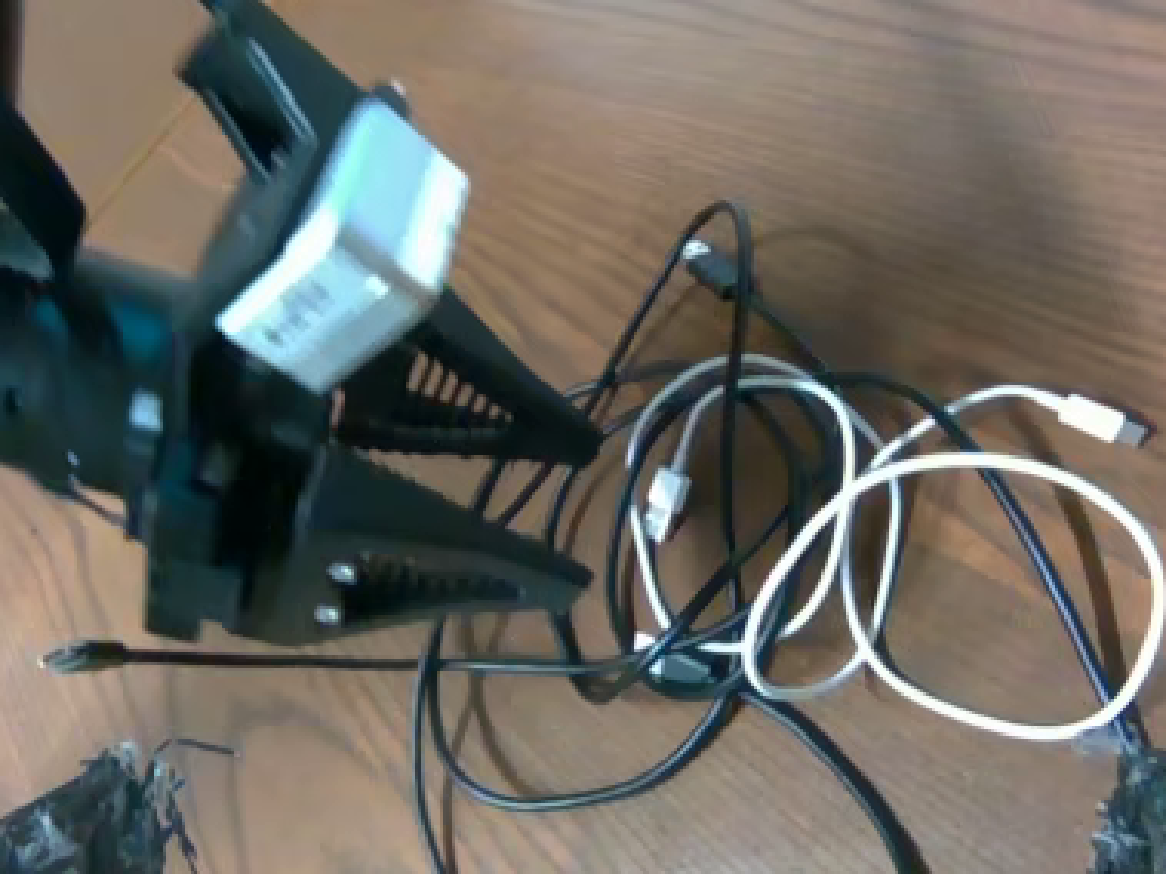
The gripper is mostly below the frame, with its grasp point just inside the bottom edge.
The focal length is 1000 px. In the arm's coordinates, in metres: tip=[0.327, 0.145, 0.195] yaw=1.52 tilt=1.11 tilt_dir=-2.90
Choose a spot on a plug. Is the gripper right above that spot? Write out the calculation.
Plug: at (666, 487)
Where the gripper would land: below the picture
Offset right in the picture ≈ -0.088 m
Offset up in the picture ≈ 0.186 m
Picture right, in the arm's axes = (cos(yaw), sin(yaw)) = (cos(1.52), sin(1.52)) = (0.051, 0.999)
Picture up, in the arm's axes = (-sin(yaw), cos(yaw)) = (-0.999, 0.051)
Move = offset right × picture right + offset up × picture up = -0.088 × (0.051, 0.999) + 0.186 × (-0.999, 0.051) = (-0.190, -0.078) m
New position = tip + move = (0.327, 0.145) + (-0.190, -0.078) = (0.137, 0.067) m
Distance to move = √((-0.190)² + (-0.078)²) = 0.205 m
Lined up (within 0.02 m)? 0.205 ≥ 0.02, so no
